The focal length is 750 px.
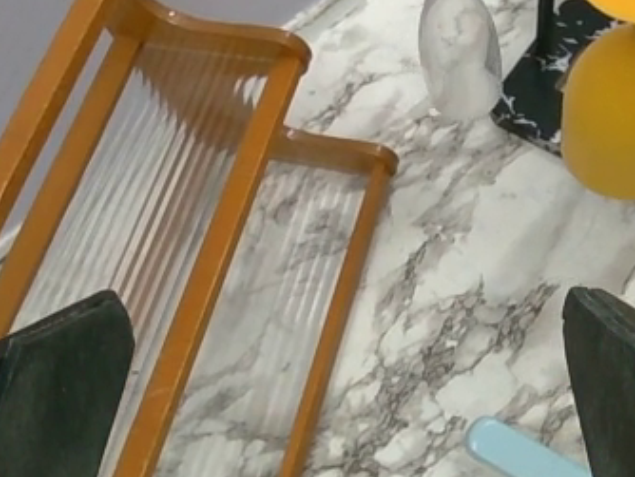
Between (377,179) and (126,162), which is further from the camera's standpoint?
(126,162)

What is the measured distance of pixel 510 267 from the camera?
0.56m

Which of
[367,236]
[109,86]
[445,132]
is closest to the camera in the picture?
[109,86]

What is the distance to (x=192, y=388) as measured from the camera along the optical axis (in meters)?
0.59

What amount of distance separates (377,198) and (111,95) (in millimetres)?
212

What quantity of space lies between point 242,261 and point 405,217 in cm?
13.9

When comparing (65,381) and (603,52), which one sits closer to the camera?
(65,381)

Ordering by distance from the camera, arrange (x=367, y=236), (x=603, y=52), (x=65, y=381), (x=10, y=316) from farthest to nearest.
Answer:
(x=367, y=236) → (x=10, y=316) → (x=603, y=52) → (x=65, y=381)

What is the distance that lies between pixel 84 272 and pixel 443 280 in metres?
0.28

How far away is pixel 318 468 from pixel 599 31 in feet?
1.38

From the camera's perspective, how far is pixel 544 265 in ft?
1.83

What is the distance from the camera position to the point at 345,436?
1.789 feet

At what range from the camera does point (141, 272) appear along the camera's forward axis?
58.9 centimetres

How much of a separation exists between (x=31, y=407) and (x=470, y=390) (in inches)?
18.06

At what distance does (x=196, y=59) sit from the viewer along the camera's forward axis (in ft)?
1.72

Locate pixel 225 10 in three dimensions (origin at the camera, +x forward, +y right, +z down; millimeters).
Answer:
(672, -82, -205)

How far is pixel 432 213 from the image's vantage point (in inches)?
23.58

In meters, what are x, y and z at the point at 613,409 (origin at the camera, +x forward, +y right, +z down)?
(0.118, 0.048, 0.028)

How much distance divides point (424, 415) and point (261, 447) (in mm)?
123

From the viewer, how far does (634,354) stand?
10.8 cm

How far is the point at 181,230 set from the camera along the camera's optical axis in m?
0.60

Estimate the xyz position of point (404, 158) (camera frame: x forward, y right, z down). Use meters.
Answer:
(0.626, 0.074, -0.068)

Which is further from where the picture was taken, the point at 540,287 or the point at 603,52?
the point at 540,287
